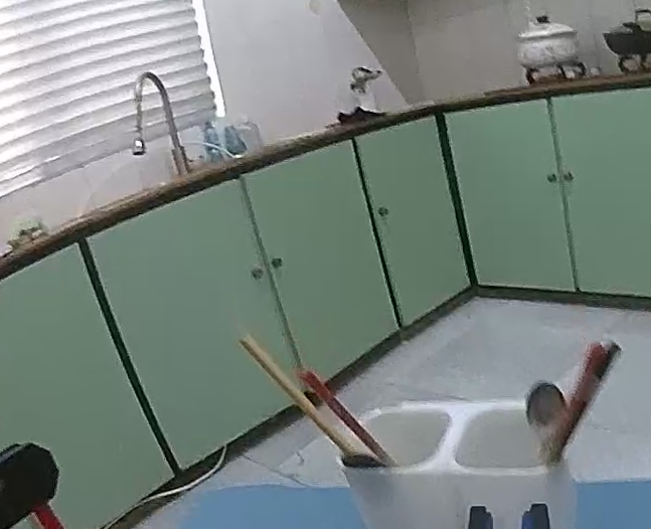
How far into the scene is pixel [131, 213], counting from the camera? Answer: Its depth is about 155 centimeters.
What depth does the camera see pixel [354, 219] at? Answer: Pixel [354, 219] sits about 202 centimeters away.
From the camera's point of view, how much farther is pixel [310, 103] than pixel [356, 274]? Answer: Roughly 53 centimeters farther from the camera.
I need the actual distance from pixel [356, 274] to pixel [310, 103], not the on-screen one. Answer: Straight line: 90 centimeters.
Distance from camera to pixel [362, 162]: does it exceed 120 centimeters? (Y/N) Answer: Y
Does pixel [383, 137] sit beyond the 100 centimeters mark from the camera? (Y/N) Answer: Y
